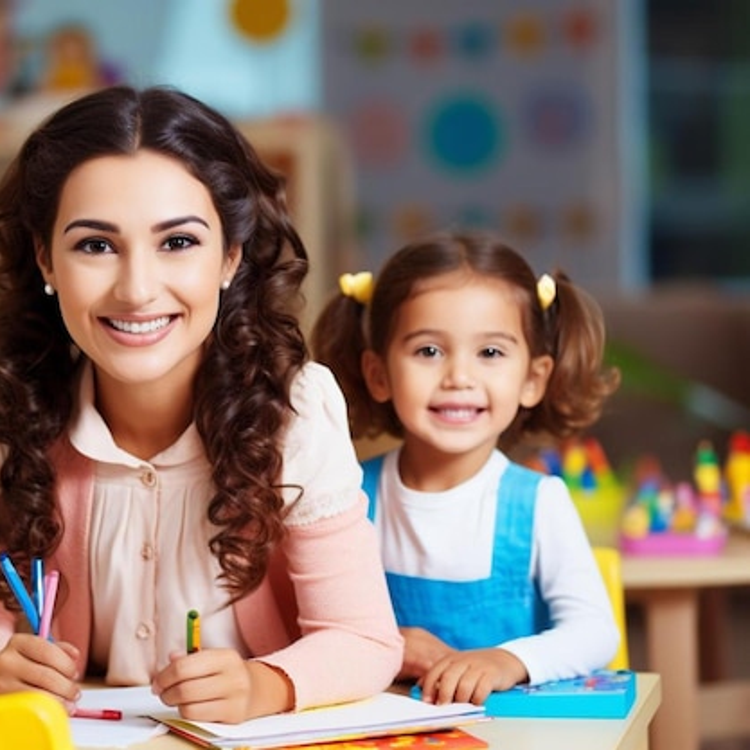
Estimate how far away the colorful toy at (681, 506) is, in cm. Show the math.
Opposite edges: (704, 441), (704, 555)
Real size across the line of sight ≈ 11.7 cm
Apparent size = 555 - 441 = 114 px
Focal length ≈ 2600 px
Distance = focal length · real size / apparent size = 2600 · 11.7 / 114 = 266.8 cm
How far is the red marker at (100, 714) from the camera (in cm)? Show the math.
Opposite edges: (71, 712), (123, 716)
Real size across the line of sight ≈ 3.9 cm
Apparent size = √((123 - 71)² + (716 - 712)²) = 52 px
Distance = focal length · real size / apparent size = 2600 · 3.9 / 52 = 195.0 cm
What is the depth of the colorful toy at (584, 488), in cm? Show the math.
Opposite edges: (541, 450), (616, 544)
Real size across the line of sight ≈ 13.3 cm
Apparent size = √((616 - 541)² + (544 - 450)²) = 120 px
Distance = focal length · real size / apparent size = 2600 · 13.3 / 120 = 288.2 cm
